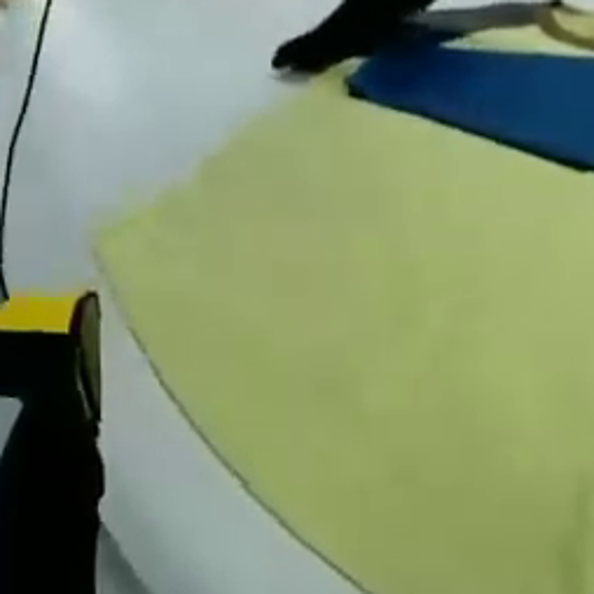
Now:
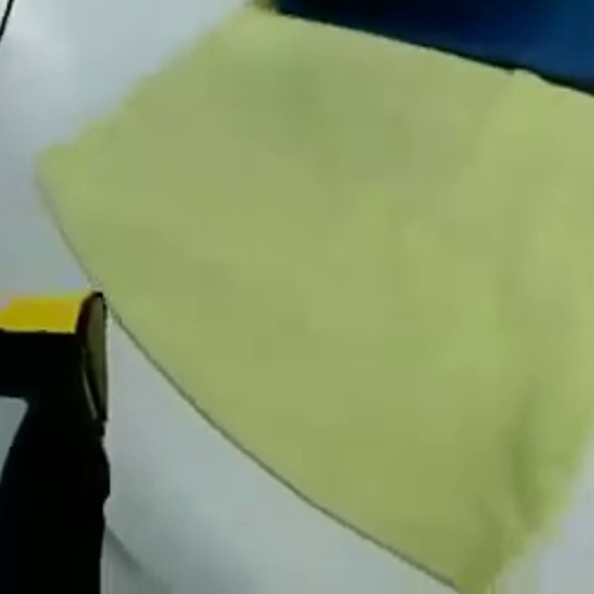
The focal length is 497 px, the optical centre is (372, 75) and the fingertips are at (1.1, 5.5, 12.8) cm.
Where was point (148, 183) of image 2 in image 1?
[207, 260]
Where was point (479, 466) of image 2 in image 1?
[530, 559]
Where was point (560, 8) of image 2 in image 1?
out of view
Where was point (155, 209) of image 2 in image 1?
[214, 287]
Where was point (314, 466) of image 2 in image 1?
[355, 548]
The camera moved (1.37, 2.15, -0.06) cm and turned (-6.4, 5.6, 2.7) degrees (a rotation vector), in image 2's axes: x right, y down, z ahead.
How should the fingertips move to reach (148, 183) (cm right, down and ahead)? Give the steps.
Match in image 1: (207, 260)
Lens distortion: too large to triangulate
Depth ≈ 26.8 cm
Right of the camera ≈ -13.2 cm
Down from the camera ≈ 6.4 cm
Offset = (right, down, depth) − fingertips = (-13.2, 6.4, 26.8) − (1.1, 5.5, 12.8) = (-14.3, 0.9, 14.0) cm
Between the fingers? no
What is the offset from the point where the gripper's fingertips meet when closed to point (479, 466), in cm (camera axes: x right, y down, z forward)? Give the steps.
Match in image 1: (530, 559)
Lens distortion: too large to triangulate
Depth ≈ 12.6 cm
Right of the camera ≈ 3.6 cm
Down from the camera ≈ 13.2 cm
Offset = (right, down, depth) − fingertips = (3.6, 13.2, 12.6) − (1.1, 5.5, 12.8) = (2.5, 7.7, -0.2) cm
Between the fingers? no
